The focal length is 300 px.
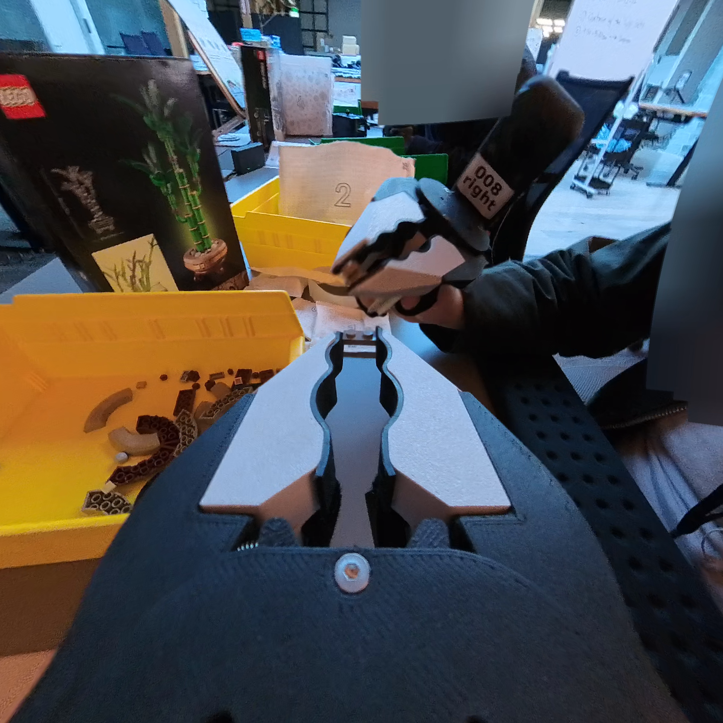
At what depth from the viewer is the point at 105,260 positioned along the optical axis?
1.038 ft

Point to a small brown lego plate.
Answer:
[358, 344]

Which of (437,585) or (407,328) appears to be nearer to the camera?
(437,585)

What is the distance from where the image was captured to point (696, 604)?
0.21m

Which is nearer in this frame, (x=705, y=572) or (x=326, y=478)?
(x=326, y=478)

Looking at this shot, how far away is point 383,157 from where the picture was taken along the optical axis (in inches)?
21.14

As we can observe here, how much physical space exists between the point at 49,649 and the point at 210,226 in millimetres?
416

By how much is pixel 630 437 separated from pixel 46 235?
67.6 centimetres

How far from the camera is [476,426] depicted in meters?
0.08

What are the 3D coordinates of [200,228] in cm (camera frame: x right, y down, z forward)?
(-20.7, -17.1, 39.0)

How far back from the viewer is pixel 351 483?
0.28 m

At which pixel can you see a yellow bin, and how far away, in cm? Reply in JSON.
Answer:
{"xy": [156, 336], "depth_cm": 31.9}

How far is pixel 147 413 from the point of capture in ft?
1.02

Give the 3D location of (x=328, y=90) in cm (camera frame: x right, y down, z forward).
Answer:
(-13.6, -110.1, 123.5)

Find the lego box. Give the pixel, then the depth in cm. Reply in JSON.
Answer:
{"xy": [117, 176], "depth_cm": 29.9}

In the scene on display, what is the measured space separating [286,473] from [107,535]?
0.18 meters

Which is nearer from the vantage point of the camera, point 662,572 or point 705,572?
point 662,572

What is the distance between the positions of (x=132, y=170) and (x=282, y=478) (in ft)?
1.27

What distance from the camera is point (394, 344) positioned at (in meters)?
0.12

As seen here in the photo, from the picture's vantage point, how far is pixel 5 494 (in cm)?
24.9
